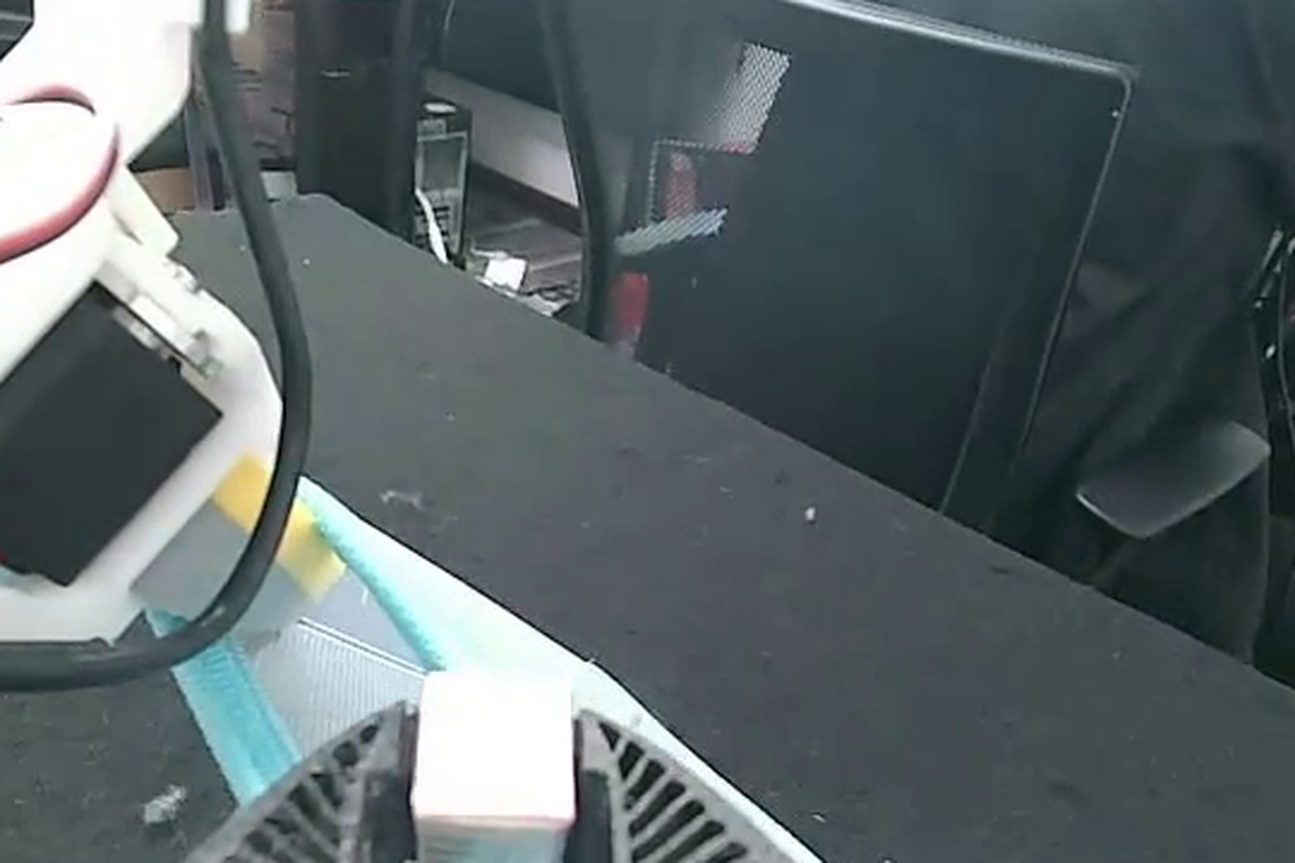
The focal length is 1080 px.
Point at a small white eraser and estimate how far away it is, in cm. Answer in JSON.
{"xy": [492, 782], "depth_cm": 12.2}
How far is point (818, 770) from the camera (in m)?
0.351
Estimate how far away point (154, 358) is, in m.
0.153
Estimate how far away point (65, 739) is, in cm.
32.7
